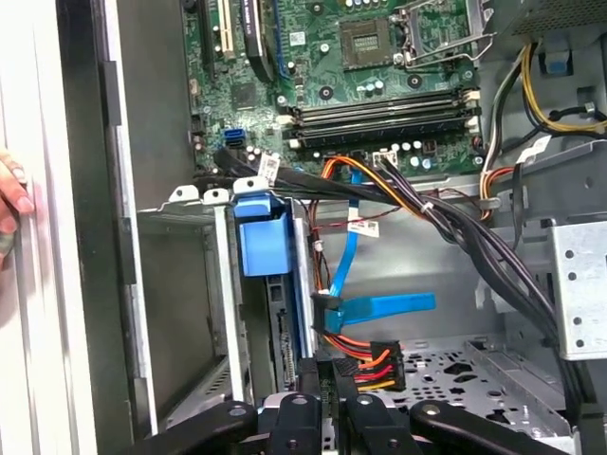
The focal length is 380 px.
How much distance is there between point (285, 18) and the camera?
326mm

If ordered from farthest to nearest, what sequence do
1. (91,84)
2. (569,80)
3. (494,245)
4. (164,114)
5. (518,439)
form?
(569,80)
(164,114)
(494,245)
(91,84)
(518,439)

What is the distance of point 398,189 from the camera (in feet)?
0.869

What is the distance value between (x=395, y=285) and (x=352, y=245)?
0.290 ft

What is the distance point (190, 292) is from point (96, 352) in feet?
0.398

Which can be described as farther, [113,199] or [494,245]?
[494,245]

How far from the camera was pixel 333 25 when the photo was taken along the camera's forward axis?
1.057 feet

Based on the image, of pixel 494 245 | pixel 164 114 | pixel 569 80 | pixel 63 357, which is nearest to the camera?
pixel 494 245

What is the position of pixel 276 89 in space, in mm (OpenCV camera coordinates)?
(-21, -123, 326)

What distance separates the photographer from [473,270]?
12.78 inches

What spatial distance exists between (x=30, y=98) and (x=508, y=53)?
443 mm

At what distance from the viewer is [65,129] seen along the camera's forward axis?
0.574 ft

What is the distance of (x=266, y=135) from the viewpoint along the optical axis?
32.3 cm

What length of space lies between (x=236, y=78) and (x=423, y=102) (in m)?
0.161

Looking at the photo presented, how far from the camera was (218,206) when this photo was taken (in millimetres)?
188

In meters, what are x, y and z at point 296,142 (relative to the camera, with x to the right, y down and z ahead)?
(-0.004, -0.071, 0.300)

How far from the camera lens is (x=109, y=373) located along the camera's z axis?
6.75 inches

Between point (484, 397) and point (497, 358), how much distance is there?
5.7 cm

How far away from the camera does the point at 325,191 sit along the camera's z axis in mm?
262

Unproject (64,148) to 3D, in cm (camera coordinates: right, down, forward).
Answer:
(-23.2, -8.2, 36.4)

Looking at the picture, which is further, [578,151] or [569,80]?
[569,80]

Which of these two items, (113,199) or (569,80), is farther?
(569,80)

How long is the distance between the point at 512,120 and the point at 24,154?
1.491 feet
